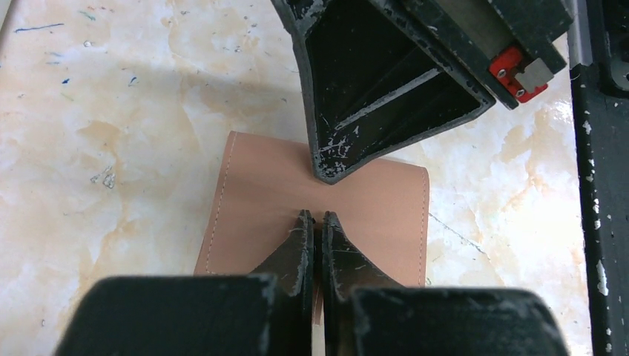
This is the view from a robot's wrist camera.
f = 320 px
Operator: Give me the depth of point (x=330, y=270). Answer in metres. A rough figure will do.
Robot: I'd say 0.08 metres.
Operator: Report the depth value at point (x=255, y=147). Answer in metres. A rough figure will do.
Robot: Maybe 0.16 metres.
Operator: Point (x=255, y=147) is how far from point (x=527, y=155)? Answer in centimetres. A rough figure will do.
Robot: approx 16 centimetres
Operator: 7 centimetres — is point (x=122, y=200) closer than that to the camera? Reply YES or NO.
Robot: NO.
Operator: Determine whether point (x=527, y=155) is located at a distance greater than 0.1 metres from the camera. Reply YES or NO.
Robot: YES.
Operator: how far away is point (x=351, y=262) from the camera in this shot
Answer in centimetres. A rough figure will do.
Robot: Depth: 9 centimetres.
